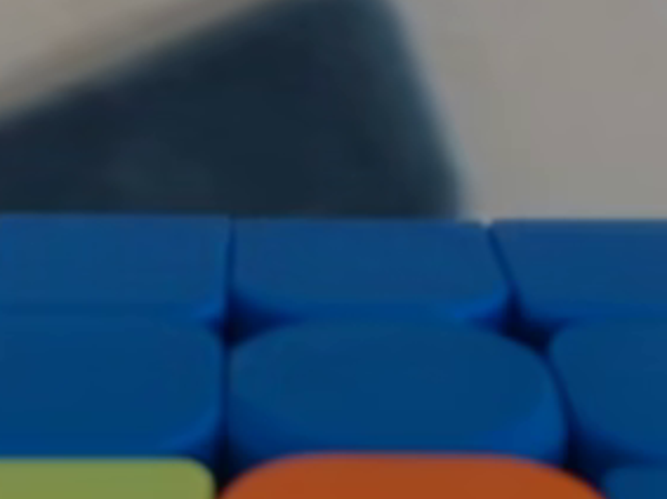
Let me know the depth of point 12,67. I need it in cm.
29.8 cm
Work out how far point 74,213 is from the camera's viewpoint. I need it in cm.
27.6 cm
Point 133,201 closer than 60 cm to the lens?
Yes
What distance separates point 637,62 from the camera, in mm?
301 mm
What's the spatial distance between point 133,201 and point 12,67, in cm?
4.5 cm
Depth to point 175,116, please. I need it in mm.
274 mm
